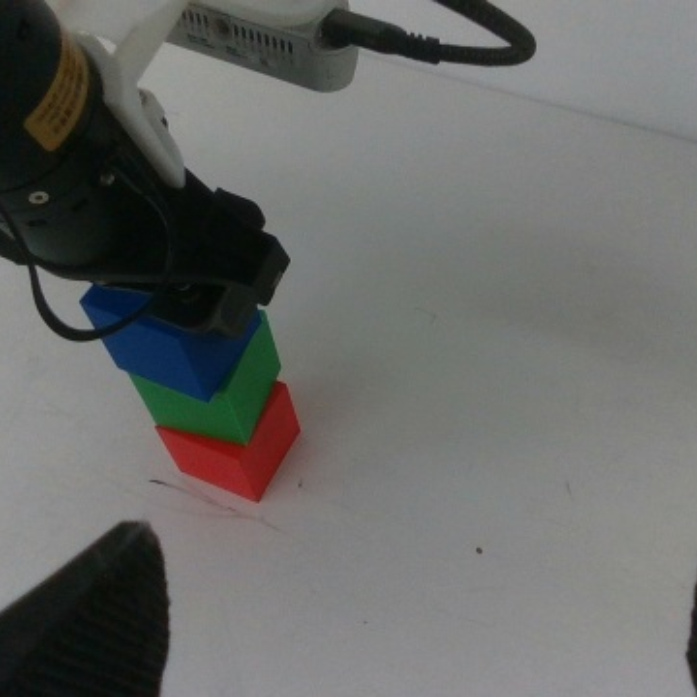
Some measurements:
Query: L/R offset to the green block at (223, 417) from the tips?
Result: 83mm to the left
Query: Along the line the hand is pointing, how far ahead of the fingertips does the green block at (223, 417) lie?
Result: 280mm
